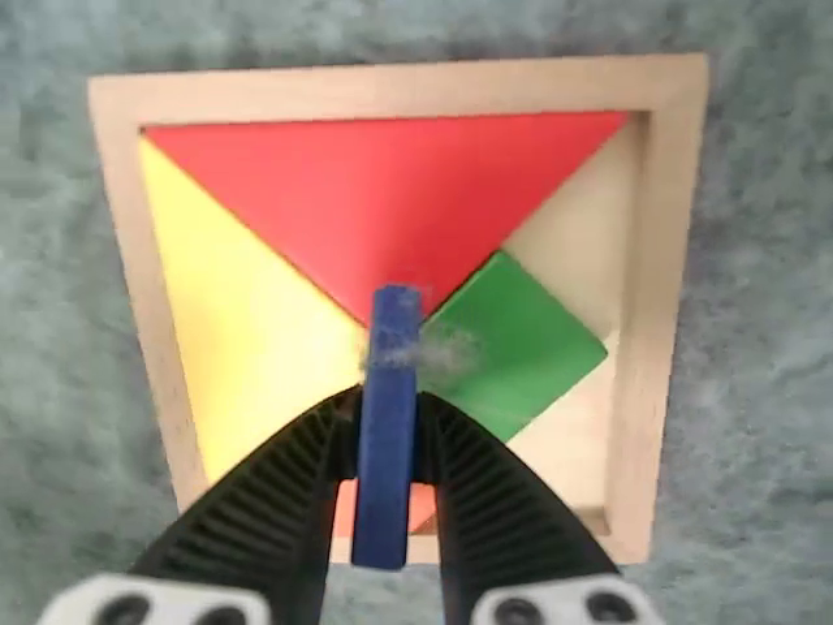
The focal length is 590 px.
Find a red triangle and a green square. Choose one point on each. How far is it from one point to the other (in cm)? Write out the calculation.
Red triangle: at (392, 181), depth ≈ 12.4 cm
Green square: at (513, 345), depth ≈ 13.4 cm
Gap in the image plane ≈ 4.4 cm
Depth gap = 13.4 − 12.4 = 1.0 cm
Total distance = √(gap in the image plane² + depth gap²) = √(4.4² + 1.0²) = 4.5 cm
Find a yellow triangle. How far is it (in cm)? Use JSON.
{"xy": [236, 327], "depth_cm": 14.1}
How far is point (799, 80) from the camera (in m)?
0.12
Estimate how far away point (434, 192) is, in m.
0.12
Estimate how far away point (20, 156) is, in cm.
14.2
